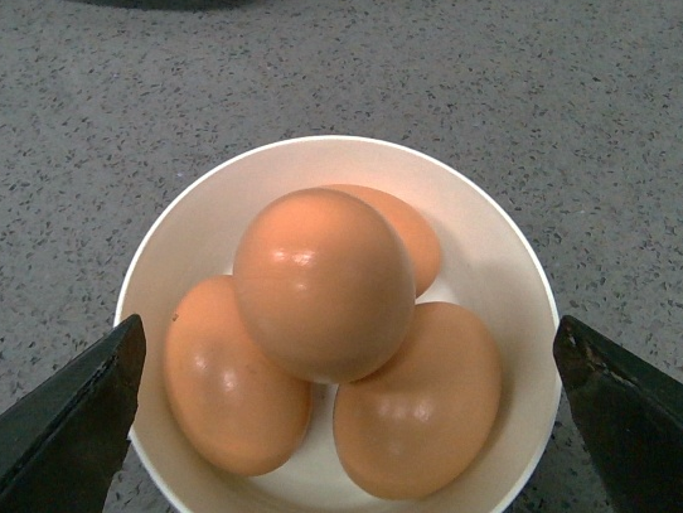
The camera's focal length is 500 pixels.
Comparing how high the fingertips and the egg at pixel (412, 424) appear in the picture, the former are higher.
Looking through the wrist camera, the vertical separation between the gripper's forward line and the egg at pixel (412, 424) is 0.03 m down.
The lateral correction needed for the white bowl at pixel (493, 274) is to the right.
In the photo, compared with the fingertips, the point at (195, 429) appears lower.
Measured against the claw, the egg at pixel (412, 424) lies right.
